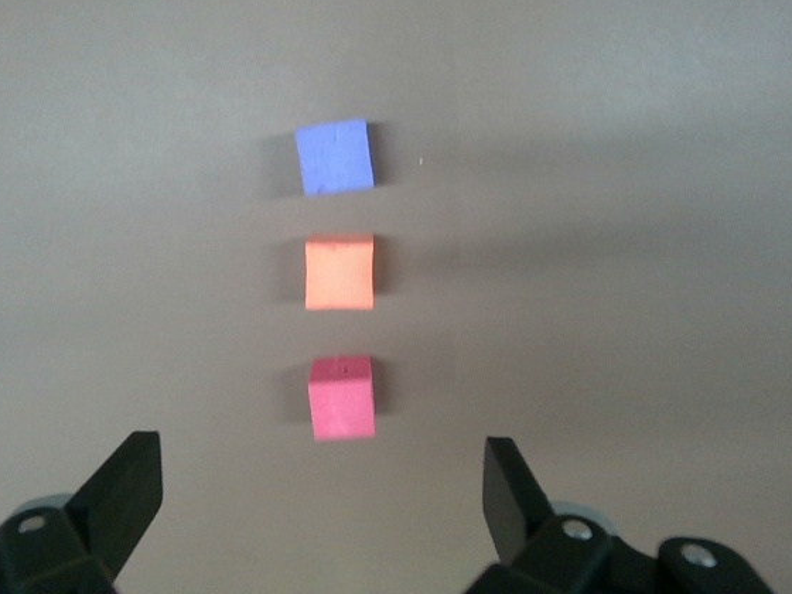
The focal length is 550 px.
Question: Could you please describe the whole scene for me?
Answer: Three small cubes sit in a column on a plain grey surface, with a blue one at the top, an orange one in the middle and a pink one at the bottom. Soft shadows fall on both sides of the cubes. Two black gripper jaws reach in from the lower left and lower right corners.

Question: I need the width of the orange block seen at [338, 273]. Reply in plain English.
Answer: About 6.2 cm, judging by the image.

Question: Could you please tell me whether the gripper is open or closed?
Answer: The gripper is open, with its two jaws spread apart.

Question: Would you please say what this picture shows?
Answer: It shows blue, orange and pink cubes lined up on a plain grey surface, with a black gripper at the bottom edge.

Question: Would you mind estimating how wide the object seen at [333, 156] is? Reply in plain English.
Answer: About 6.1 cm across.

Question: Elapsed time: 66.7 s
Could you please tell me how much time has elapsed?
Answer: 66.7 s

